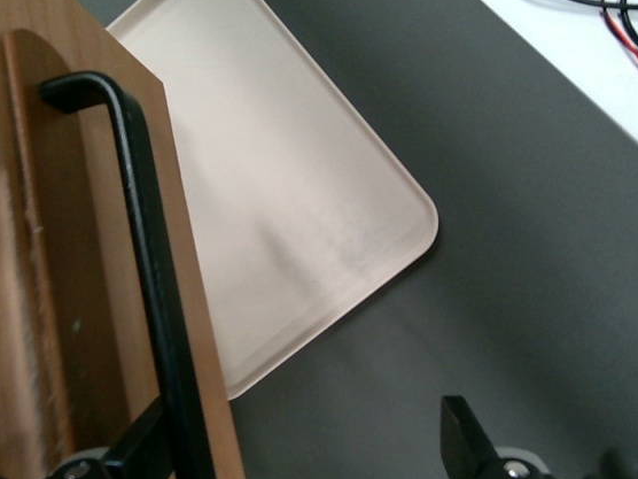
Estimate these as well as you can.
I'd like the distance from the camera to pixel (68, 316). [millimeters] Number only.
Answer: 147
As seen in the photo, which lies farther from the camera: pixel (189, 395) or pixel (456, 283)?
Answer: pixel (456, 283)
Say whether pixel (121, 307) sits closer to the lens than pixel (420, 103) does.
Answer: Yep
